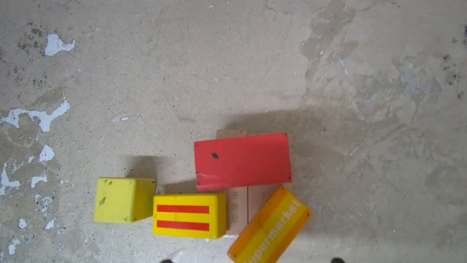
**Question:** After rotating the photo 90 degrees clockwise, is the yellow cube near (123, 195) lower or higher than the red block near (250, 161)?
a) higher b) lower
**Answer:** a) higher

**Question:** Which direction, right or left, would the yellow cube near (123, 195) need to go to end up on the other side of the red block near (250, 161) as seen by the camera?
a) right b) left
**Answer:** a) right

